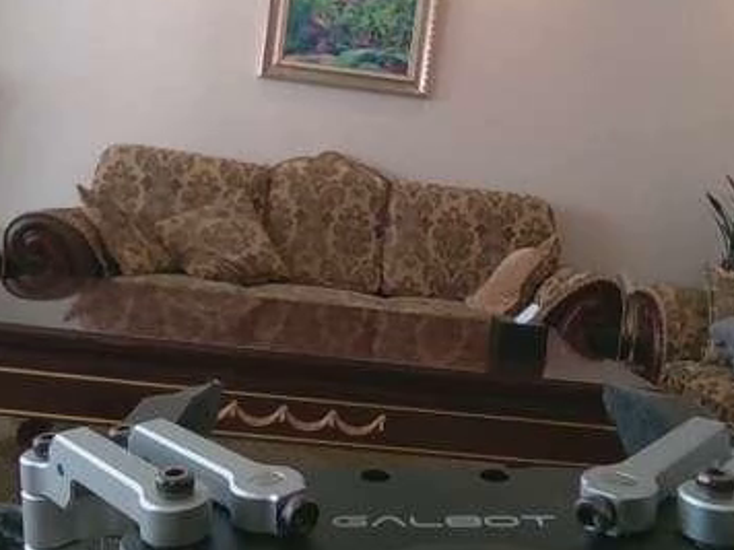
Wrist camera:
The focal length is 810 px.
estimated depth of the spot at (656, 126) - 12.7 ft
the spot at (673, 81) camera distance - 12.6 ft
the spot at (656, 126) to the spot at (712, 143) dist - 1.0 ft
